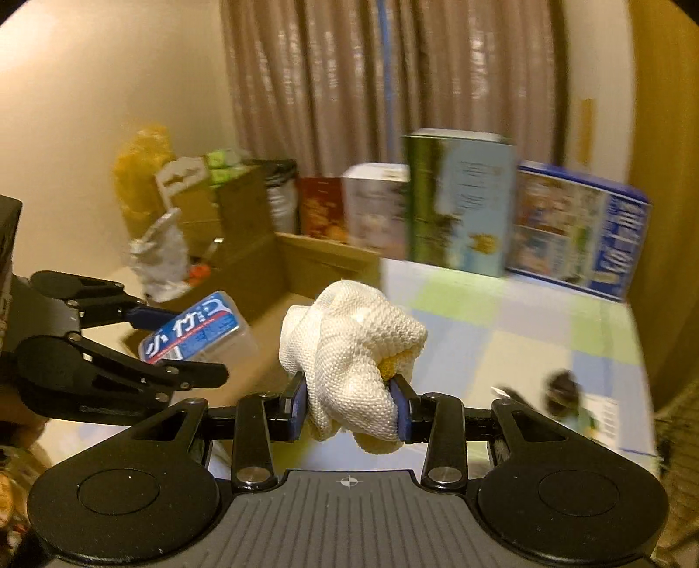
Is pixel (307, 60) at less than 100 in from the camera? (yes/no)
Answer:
Yes
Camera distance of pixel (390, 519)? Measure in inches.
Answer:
1.8 in
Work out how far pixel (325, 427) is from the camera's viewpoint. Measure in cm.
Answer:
11.9 cm
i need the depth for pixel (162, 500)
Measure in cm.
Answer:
4.4 cm
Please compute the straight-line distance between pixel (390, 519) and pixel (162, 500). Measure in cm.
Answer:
4.1 cm
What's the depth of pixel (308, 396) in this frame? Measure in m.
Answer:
0.121 m
